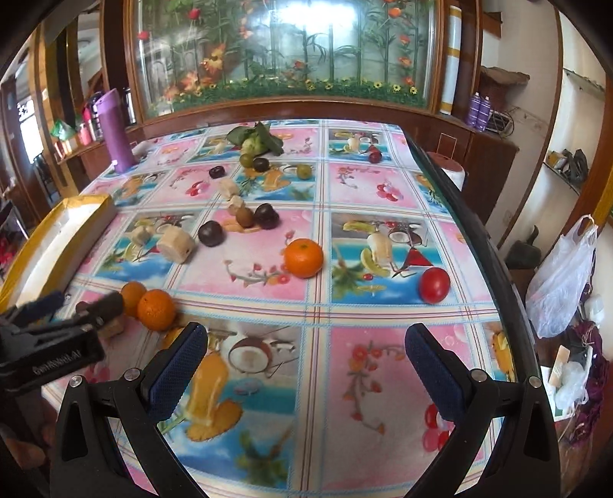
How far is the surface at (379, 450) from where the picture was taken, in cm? about 10.9 cm
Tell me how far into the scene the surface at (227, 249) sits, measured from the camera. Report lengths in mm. about 240 mm
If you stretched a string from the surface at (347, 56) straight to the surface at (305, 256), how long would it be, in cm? about 131.6 cm
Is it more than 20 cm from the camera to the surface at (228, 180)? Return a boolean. true
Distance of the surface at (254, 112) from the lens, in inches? about 43.0 in
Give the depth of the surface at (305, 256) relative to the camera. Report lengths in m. about 0.199 m
